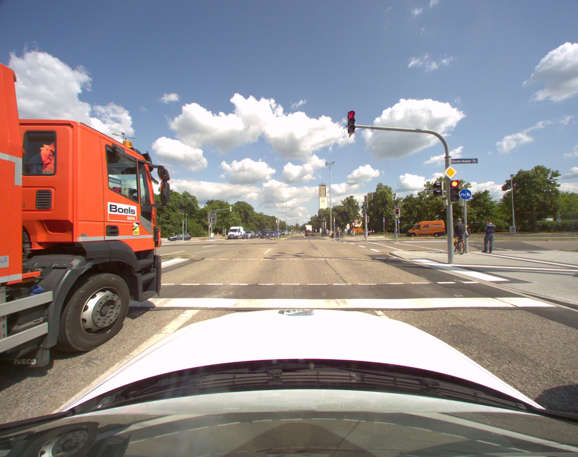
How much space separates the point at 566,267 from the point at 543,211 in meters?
39.1

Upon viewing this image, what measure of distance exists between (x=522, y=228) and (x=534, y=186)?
10783 mm

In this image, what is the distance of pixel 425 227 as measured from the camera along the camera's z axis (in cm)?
3194

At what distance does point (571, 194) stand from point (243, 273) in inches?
3812

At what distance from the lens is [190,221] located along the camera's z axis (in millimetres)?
55675

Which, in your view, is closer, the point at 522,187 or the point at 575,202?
the point at 522,187

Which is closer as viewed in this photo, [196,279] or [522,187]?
[196,279]

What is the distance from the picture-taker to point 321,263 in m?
9.25

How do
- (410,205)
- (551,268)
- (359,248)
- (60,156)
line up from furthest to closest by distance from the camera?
1. (410,205)
2. (359,248)
3. (551,268)
4. (60,156)

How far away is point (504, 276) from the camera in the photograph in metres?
6.19

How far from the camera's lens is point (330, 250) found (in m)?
14.5

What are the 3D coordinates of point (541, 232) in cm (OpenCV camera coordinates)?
(3610, 73, 3143)

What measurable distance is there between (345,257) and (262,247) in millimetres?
8025

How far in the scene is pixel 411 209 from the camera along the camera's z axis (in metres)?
49.6

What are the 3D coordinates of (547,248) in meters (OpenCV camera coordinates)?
(15.09, 1.24, 12.84)

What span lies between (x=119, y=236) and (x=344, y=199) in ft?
175

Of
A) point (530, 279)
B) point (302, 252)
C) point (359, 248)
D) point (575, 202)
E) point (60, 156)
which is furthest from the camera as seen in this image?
point (575, 202)

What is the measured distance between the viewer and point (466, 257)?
1001 centimetres

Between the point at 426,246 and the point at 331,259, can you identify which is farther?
the point at 426,246

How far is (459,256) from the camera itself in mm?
10157

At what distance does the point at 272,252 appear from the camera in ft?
44.0

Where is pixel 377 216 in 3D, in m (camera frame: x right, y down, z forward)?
(21.22, -2.64, 54.34)

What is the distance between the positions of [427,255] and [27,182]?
12766mm
